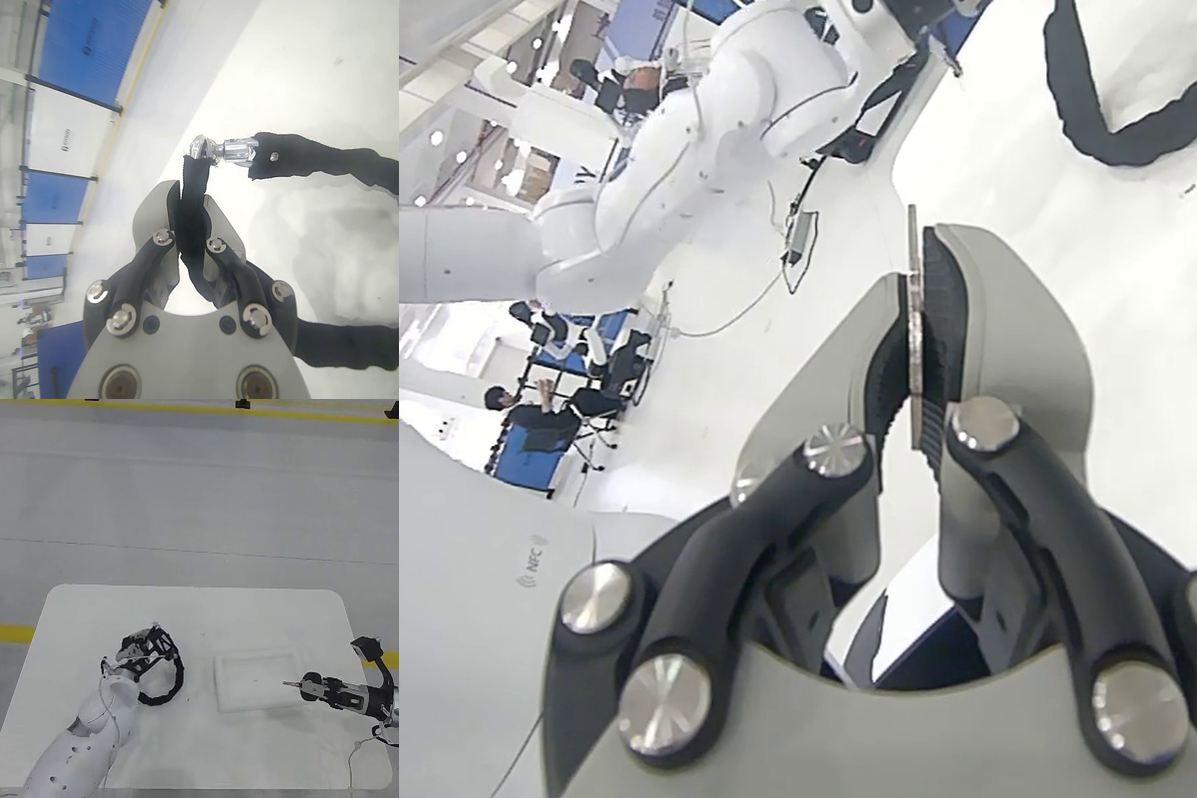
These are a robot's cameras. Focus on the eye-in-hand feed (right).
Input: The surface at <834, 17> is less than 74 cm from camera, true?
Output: yep
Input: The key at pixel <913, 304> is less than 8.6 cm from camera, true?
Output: nope
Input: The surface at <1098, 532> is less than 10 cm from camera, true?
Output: yep
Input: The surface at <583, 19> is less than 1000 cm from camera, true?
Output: yep
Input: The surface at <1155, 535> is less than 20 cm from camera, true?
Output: nope
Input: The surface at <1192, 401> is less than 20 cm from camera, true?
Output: nope
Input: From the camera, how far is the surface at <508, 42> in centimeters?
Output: around 544.2 cm
